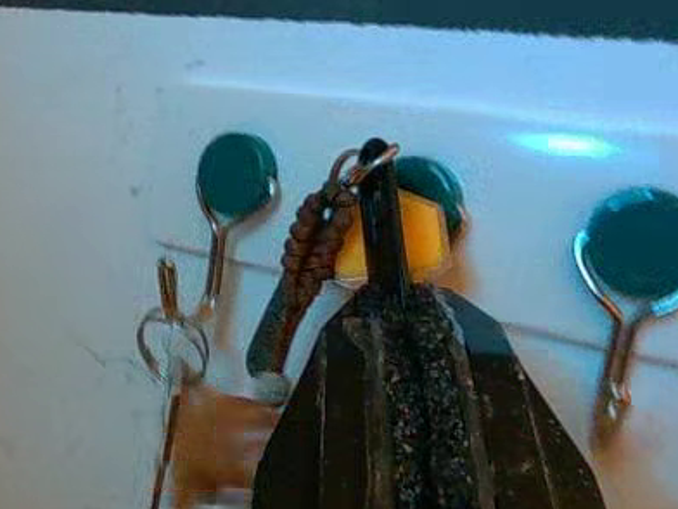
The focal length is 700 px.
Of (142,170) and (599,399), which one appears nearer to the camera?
(599,399)

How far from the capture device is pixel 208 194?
146 mm

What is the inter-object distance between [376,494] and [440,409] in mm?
13

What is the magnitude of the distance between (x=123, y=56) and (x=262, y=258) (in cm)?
6.2

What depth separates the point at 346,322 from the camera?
0.298ft

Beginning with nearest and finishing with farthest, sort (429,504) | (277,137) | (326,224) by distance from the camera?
(429,504)
(326,224)
(277,137)

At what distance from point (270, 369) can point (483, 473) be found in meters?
0.062

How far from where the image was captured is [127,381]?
15.9 centimetres

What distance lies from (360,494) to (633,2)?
95 mm

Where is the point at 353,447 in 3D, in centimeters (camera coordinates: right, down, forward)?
(0.1, 2.0, 7.3)

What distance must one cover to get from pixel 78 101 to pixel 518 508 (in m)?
0.143

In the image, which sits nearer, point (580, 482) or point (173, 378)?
point (580, 482)

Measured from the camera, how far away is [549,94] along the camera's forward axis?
4.81 inches

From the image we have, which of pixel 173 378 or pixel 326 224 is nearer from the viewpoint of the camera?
pixel 326 224

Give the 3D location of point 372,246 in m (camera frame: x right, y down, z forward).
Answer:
(0.005, -0.001, 0.102)

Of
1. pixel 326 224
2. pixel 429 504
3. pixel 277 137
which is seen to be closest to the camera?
pixel 429 504

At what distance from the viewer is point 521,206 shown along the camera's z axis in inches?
4.84

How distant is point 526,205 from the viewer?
12.3cm

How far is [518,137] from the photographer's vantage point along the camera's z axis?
12.4 cm

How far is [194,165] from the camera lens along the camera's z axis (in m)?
0.151

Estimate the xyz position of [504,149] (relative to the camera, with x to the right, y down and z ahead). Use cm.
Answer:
(2.9, -1.9, 12.4)

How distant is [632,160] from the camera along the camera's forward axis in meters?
0.117

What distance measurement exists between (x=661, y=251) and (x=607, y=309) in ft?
0.042
